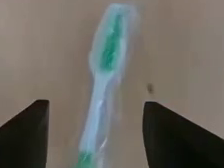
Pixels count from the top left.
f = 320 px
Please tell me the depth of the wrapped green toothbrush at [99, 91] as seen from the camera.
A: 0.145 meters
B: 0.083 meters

A

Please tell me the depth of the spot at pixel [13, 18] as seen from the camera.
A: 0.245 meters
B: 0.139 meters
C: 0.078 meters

B

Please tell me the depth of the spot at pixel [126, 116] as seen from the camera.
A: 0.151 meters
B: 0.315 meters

A

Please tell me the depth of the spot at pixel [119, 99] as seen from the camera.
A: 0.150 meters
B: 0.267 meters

A

